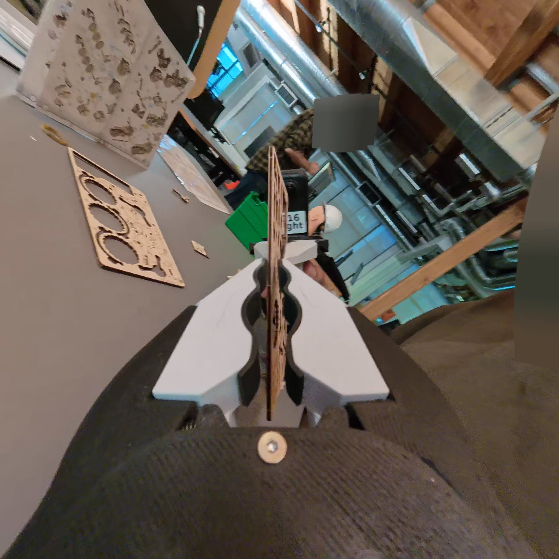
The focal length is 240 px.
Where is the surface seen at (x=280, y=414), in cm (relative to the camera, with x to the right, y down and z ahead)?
(0.0, 14.8, 26.5)

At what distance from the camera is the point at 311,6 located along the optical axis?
396.8 cm

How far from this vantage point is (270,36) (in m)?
4.803

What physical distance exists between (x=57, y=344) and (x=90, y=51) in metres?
0.316

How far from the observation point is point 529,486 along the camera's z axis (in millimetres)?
158

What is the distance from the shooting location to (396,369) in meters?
0.071

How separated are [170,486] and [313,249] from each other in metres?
0.201

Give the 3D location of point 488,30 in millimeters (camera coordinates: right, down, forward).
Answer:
(2047, -2443, 2432)

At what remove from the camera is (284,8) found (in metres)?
4.613

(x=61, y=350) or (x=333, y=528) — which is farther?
(x=61, y=350)

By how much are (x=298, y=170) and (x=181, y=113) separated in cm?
230.0

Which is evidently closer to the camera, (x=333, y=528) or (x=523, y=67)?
(x=333, y=528)

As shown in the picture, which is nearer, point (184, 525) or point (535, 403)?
point (184, 525)

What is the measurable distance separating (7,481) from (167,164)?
563 millimetres

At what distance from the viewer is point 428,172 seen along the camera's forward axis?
409.1 centimetres

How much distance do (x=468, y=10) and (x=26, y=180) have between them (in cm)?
403.7

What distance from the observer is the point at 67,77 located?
0.252m

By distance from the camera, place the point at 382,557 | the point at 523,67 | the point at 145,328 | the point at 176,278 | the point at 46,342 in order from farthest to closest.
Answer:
the point at 523,67 → the point at 176,278 → the point at 145,328 → the point at 46,342 → the point at 382,557

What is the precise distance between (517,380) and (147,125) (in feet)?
1.792

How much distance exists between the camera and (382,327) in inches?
99.47

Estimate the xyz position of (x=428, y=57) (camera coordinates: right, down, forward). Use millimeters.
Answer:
(1320, -1971, 2197)

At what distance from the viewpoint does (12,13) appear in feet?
1.183

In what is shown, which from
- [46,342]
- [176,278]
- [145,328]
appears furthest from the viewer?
[176,278]
